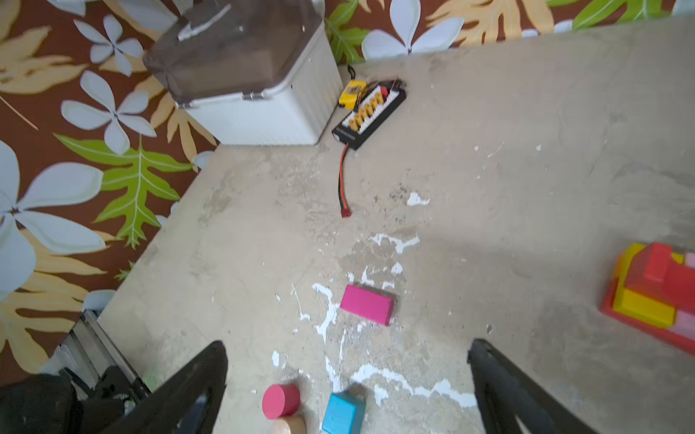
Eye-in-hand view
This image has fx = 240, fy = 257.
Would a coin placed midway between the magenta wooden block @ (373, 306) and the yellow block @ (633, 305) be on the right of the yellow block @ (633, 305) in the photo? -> no
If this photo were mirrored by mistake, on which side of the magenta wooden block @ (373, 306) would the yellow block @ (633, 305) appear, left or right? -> left
